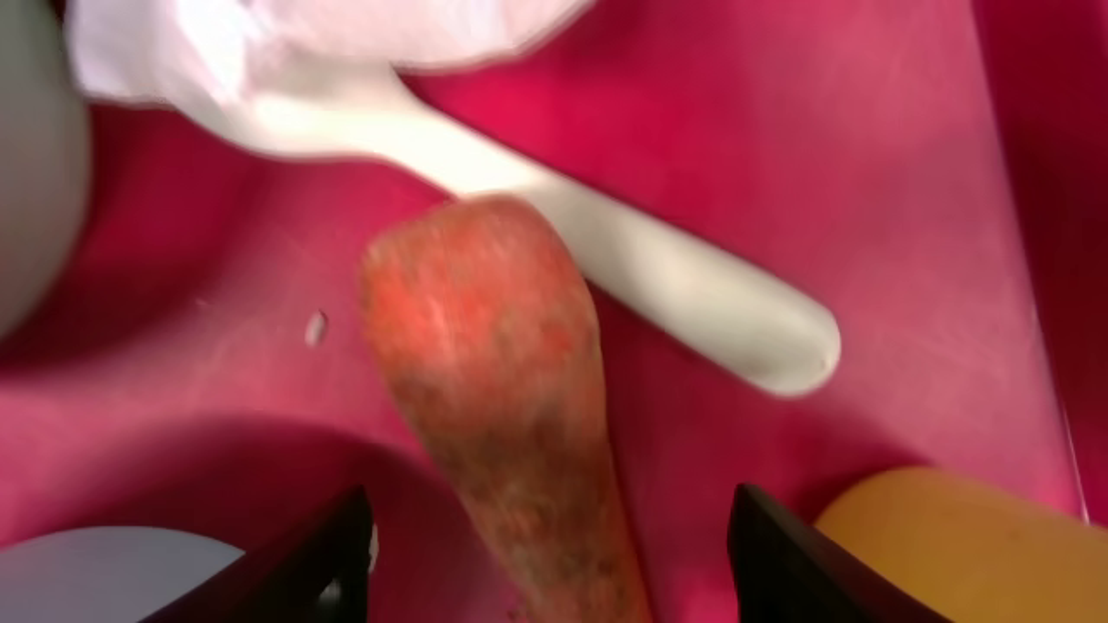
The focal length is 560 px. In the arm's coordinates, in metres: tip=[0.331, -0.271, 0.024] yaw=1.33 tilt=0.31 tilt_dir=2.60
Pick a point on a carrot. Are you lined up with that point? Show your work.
Carrot: at (482, 331)
Where the gripper would land: (548, 508)
Offset right in the image ~ -0.011 m
Offset up in the image ~ 0.033 m
Image right, in the arm's axes = (cos(yaw), sin(yaw)) = (cos(1.33), sin(1.33)) = (0.238, 0.971)
Image up, in the arm's axes = (-sin(yaw), cos(yaw)) = (-0.971, 0.238)
Move = offset right * image right + offset up * image up = -0.011 * (0.238, 0.971) + 0.033 * (-0.971, 0.238) = (-0.035, -0.003) m
Target = tip + move = (0.331, -0.271) + (-0.035, -0.003) = (0.296, -0.274) m
Length of the move = sqrt((-0.035)**2 + (-0.003)**2) = 0.035 m
Lined up (within 0.02 m)? 0.035 >= 0.02, so no
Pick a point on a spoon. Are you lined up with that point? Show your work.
Spoon: at (336, 111)
Where the gripper would land: (548, 508)
Offset right in the image ~ -0.037 m
Offset up in the image ~ 0.068 m
Image right, in the arm's axes = (cos(yaw), sin(yaw)) = (cos(1.33), sin(1.33)) = (0.238, 0.971)
Image up, in the arm's axes = (-sin(yaw), cos(yaw)) = (-0.971, 0.238)
Move = offset right * image right + offset up * image up = -0.037 * (0.238, 0.971) + 0.068 * (-0.971, 0.238) = (-0.075, -0.020) m
Target = tip + move = (0.331, -0.271) + (-0.075, -0.020) = (0.256, -0.291) m
Length of the move = sqrt((-0.075)**2 + (-0.020)**2) = 0.078 m
Lined up (within 0.02 m)? 0.078 >= 0.02, so no
